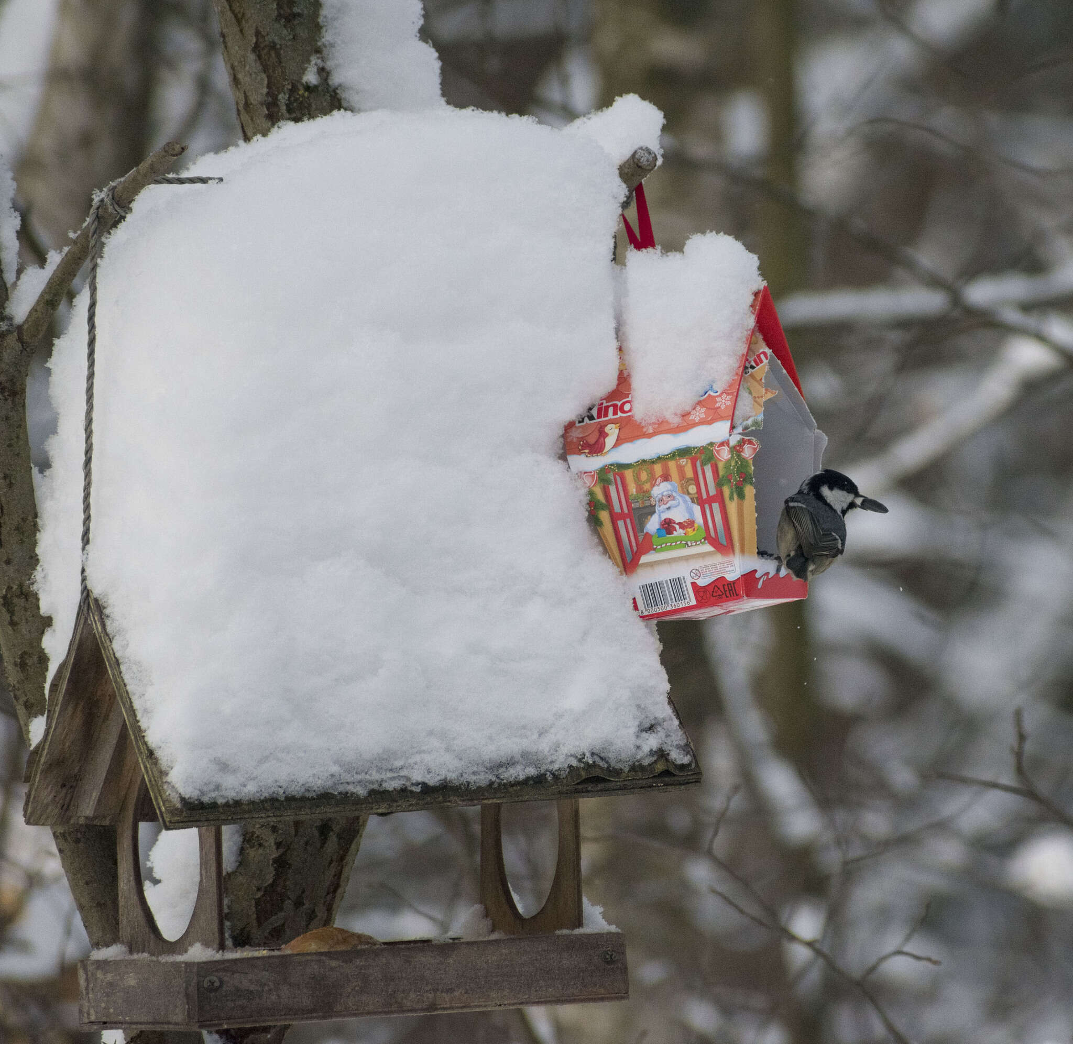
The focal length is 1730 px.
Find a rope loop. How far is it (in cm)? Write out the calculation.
Pixel: (91, 355)
Endpoints: (78, 596), (117, 182)
Apparent size = √((117 - 78)² + (596 - 182)²) = 416 px
True size ≈ 24.9 cm
Distance = focal length · true size / apparent size = 1730 · 24.9 / 416 = 103.6 cm
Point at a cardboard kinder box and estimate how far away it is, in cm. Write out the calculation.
Pixel: (703, 483)
Endpoints: (642, 615), (774, 306)
Apparent size = √((774 - 642)² + (615 - 306)²) = 336 px
True size ≈ 19.2 cm
Distance = focal length · true size / apparent size = 1730 · 19.2 / 336 = 98.9 cm
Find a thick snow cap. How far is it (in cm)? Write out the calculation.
Pixel: (355, 462)
Endpoints: (350, 114), (355, 790)
Apparent size = √((355 - 350)² + (790 - 114)²) = 676 px
True size ≈ 38.0 cm
Distance = focal length · true size / apparent size = 1730 · 38.0 / 676 = 97.2 cm
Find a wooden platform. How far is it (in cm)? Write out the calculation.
Pixel: (353, 983)
Endpoints: (83, 1000), (623, 966)
Apparent size = √((623 - 83)² + (1000 - 966)²) = 541 px
True size ≈ 31.3 cm
Distance = focal length · true size / apparent size = 1730 · 31.3 / 541 = 100.1 cm
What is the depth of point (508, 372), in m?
0.99
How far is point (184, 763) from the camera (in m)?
0.91
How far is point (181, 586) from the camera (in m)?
0.93
